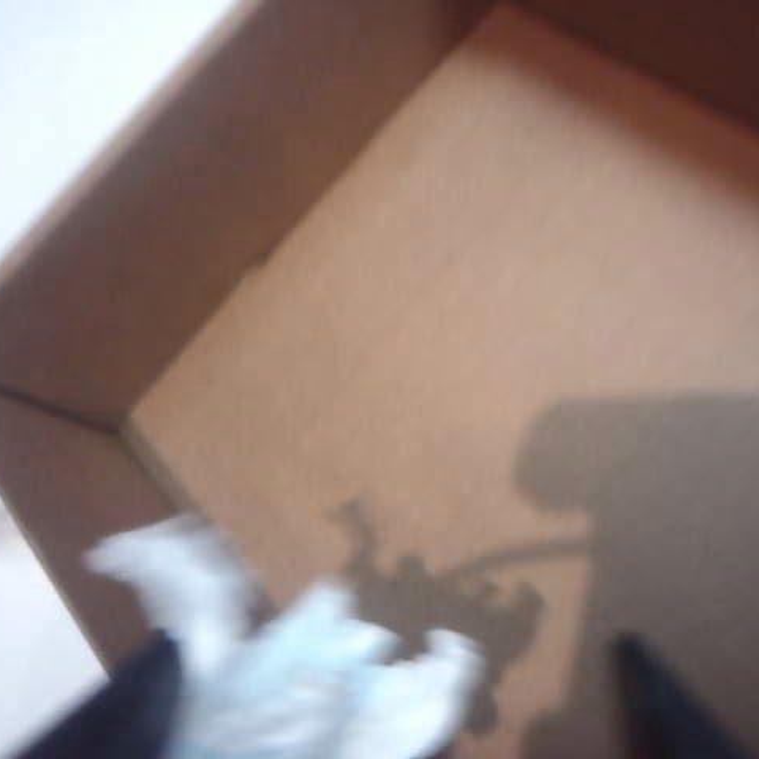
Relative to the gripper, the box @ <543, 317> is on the right.
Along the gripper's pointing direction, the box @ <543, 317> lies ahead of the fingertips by 11.0 cm.
